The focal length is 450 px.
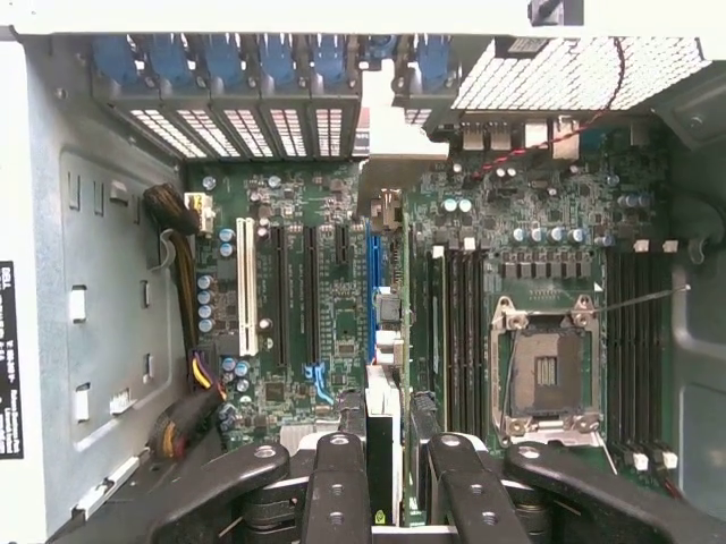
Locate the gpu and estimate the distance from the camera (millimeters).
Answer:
(383, 452), 129 millimeters

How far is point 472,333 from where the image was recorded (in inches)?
11.68

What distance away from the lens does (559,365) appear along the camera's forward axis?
0.990ft

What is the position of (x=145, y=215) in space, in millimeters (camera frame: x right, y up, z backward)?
(-113, 32, -233)

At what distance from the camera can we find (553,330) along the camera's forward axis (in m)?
0.30

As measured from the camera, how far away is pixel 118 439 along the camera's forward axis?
198mm

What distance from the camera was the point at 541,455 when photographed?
3.93 inches

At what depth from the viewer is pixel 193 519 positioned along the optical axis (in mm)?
80

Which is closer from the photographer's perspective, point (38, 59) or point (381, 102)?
point (38, 59)

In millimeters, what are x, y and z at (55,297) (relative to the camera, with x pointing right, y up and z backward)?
(-107, -7, -154)

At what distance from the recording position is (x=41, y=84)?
0.15m

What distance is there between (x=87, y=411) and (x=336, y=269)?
0.532 ft

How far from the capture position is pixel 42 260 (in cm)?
14.8

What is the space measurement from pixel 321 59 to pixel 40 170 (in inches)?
4.20

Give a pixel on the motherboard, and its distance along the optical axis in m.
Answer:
(330, 296), 0.294 m

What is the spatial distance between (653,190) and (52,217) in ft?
1.14

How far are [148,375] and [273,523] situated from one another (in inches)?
6.61

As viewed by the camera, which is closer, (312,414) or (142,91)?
(142,91)

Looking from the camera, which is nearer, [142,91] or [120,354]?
[142,91]
